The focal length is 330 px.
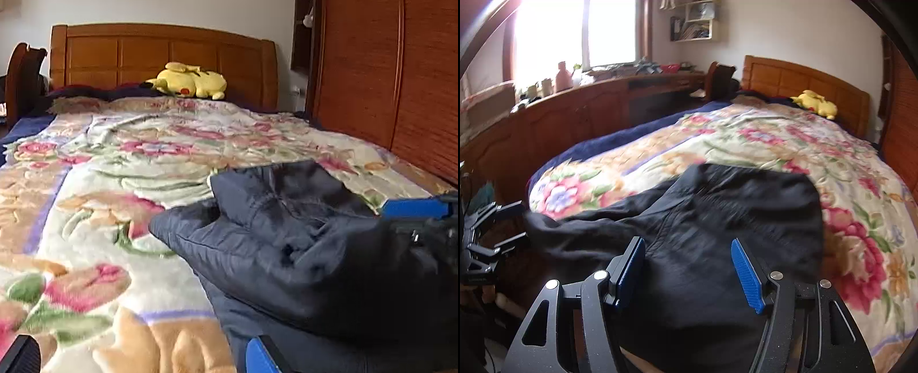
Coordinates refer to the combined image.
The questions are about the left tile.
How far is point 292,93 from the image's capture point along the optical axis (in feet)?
7.700

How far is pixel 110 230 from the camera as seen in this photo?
0.391 m

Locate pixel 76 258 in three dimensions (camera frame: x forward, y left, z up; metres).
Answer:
(0.316, 0.160, -0.073)

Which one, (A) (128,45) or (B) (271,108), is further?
(B) (271,108)

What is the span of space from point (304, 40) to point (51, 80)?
1.642 m

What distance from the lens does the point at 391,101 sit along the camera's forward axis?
1424mm

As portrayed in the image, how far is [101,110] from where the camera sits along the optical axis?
4.779ft

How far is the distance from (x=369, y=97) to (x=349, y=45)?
1.134 feet

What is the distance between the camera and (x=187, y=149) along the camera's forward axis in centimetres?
87.4

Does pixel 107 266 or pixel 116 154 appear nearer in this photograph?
pixel 107 266

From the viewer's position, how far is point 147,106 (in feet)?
5.274

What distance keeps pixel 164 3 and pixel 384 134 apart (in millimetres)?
1457

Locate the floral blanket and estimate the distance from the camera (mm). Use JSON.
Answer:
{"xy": [1, 326], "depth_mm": 195}

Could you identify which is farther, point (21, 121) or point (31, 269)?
point (21, 121)

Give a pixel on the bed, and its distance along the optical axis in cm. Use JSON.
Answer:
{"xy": [162, 53], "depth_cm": 190.1}

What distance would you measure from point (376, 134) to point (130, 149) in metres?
1.237

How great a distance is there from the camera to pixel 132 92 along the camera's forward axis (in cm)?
169.6

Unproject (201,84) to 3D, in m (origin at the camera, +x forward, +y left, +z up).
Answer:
(1.868, 0.129, 0.595)

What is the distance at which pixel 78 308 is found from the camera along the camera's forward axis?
23.9 cm
